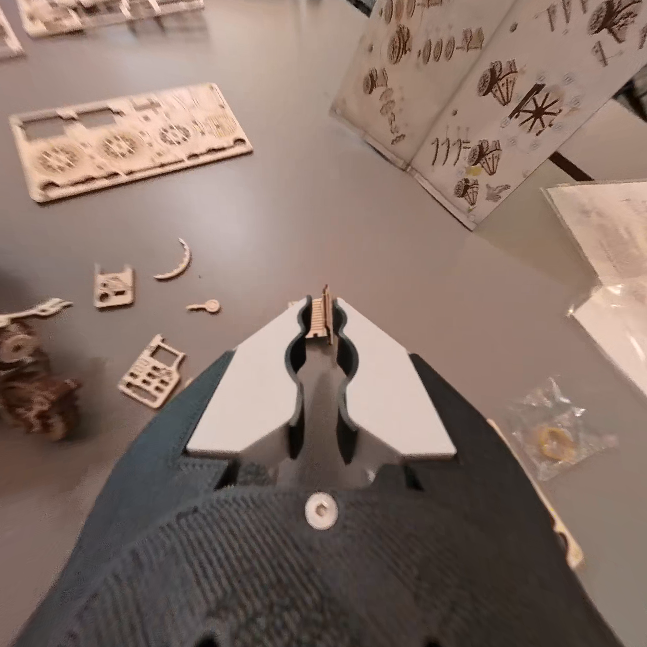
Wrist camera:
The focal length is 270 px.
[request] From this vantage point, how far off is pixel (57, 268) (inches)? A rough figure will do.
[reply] approx. 7 in
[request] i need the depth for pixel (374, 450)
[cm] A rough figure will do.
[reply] approx. 7 cm
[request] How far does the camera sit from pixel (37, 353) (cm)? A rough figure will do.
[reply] approx. 14 cm
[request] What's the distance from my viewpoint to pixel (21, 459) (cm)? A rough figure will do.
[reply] approx. 14 cm
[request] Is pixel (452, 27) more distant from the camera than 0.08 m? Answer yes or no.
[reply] yes
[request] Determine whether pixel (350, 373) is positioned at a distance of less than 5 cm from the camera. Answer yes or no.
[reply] no
